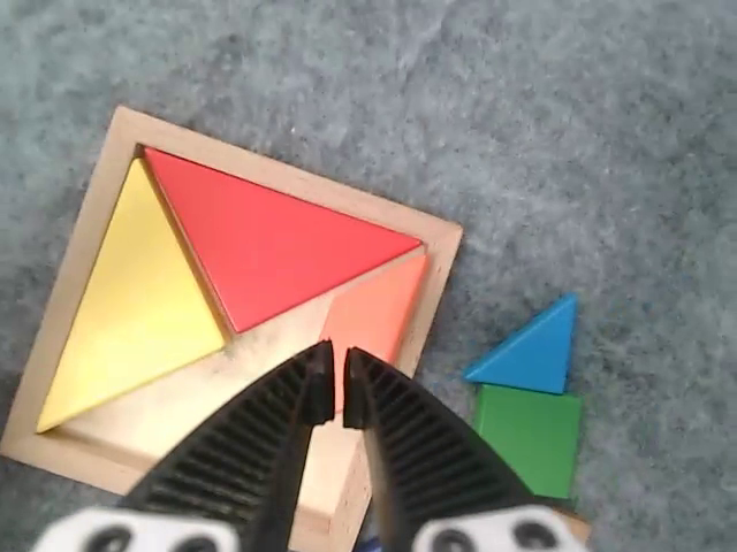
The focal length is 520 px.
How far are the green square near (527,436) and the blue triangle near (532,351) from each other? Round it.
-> 3 centimeters
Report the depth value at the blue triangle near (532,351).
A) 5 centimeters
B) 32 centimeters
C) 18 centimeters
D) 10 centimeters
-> C
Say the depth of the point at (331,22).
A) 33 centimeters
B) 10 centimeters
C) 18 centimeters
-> C
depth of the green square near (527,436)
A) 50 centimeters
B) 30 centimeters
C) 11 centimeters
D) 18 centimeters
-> D
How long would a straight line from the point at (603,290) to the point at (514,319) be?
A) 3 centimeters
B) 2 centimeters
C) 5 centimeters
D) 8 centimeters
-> A
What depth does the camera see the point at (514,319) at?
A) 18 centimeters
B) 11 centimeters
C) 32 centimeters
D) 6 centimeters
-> A
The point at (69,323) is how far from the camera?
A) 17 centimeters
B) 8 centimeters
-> A
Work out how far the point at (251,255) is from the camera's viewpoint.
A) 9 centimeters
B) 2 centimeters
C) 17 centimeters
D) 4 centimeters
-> C
